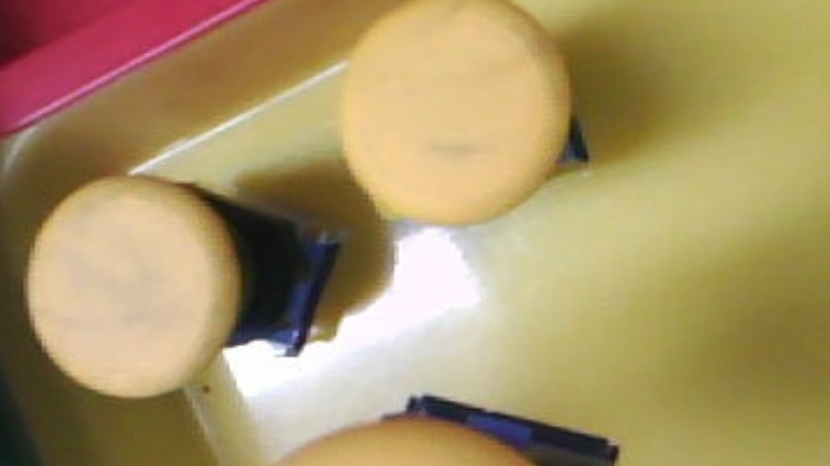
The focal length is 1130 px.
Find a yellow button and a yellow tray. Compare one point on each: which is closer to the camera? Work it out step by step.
Yellow button: at (133, 265), depth ≈ 20.0 cm
Yellow tray: at (828, 281), depth ≈ 24.7 cm
Depths: 20.0 < 24.7
Closer: yellow button
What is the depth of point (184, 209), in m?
0.198
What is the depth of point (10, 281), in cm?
25.0
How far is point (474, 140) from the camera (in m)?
0.184
